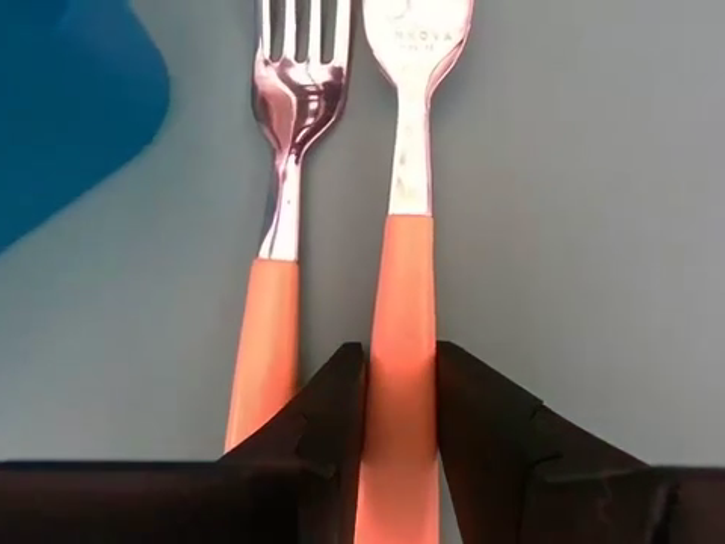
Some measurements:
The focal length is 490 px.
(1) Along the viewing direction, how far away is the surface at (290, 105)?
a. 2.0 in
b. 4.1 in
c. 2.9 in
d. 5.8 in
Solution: b
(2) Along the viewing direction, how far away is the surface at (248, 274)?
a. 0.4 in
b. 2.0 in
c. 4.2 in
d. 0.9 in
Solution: c
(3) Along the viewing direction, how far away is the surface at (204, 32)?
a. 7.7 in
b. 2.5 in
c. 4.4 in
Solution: c
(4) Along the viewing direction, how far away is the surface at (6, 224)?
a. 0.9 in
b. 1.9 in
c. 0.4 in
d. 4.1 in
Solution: d
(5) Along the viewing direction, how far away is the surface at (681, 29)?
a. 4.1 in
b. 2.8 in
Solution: a
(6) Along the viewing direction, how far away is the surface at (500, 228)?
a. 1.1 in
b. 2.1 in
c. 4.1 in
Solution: c
